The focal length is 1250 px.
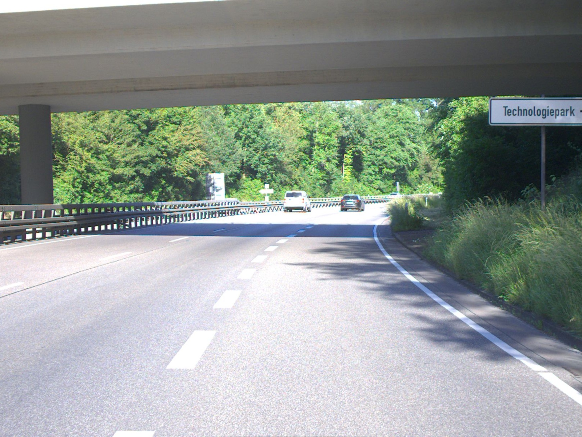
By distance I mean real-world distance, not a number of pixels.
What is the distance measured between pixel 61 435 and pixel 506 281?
451 inches

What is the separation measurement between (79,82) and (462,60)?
49.1 ft

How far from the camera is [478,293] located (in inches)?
788

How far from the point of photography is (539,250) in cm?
1665

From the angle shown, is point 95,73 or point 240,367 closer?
point 240,367

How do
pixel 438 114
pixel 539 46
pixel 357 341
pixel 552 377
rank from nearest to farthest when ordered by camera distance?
pixel 552 377 → pixel 357 341 → pixel 539 46 → pixel 438 114

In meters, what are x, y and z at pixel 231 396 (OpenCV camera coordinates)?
(-0.46, 1.36, 9.58)

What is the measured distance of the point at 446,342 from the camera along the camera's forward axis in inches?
529

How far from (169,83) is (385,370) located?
33.8m

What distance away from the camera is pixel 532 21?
32750 mm

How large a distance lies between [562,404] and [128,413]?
10.8 ft

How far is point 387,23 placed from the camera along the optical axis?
33148 millimetres

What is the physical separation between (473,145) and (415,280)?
109 ft

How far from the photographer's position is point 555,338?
1394cm

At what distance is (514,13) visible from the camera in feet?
107

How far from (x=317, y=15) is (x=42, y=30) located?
769 centimetres

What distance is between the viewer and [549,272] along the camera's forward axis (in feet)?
52.5

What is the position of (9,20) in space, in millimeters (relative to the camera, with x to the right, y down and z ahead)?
(-7592, -5283, 33572)

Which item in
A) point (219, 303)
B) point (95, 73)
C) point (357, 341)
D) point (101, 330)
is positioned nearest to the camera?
point (357, 341)

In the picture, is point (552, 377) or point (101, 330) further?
point (101, 330)

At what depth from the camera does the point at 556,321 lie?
1472 centimetres

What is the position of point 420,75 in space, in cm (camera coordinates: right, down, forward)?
(442, -484, 4256)

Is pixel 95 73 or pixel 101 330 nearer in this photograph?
pixel 101 330
